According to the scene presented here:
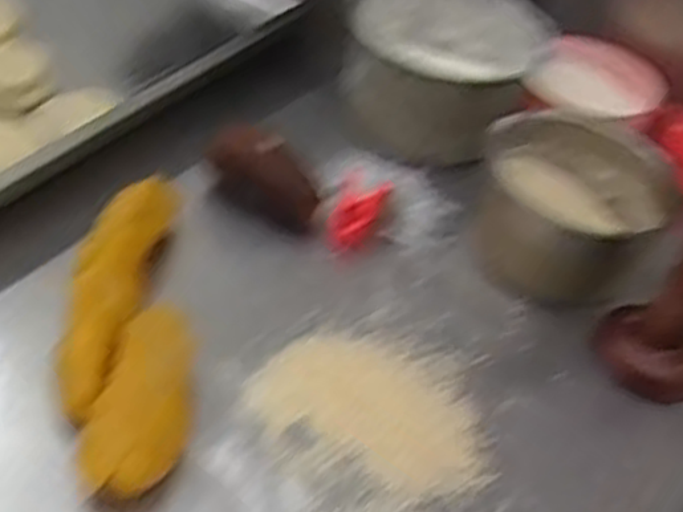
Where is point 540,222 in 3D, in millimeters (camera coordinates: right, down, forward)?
(128, -22, 638)

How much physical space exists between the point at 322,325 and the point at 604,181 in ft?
0.851

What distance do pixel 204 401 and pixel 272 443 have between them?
0.045m

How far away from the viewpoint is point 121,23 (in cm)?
100.1

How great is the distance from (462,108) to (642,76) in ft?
0.701

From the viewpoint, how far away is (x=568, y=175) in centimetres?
73.5

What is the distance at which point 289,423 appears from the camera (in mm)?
554

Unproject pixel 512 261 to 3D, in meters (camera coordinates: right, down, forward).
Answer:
(0.116, 0.004, 0.666)

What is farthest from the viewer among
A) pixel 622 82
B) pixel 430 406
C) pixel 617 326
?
pixel 622 82

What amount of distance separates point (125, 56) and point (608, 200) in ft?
1.789

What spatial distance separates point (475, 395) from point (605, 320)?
0.408 feet

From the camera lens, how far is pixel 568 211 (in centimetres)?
73.7

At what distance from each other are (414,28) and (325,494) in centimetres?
44.4

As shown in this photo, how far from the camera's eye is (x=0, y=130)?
65.7cm

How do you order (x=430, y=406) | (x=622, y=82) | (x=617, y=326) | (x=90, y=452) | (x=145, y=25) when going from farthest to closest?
(x=145, y=25)
(x=622, y=82)
(x=617, y=326)
(x=430, y=406)
(x=90, y=452)

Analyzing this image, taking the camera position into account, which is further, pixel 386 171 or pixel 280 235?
pixel 386 171

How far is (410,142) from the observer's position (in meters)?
0.755

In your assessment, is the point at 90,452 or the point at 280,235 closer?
the point at 90,452

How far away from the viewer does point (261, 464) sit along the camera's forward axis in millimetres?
530

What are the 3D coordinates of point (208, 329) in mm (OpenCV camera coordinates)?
(-80, 44, 582)

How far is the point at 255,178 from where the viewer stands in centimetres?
66.5

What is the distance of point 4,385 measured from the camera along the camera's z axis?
1.701ft

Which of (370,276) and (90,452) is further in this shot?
(370,276)
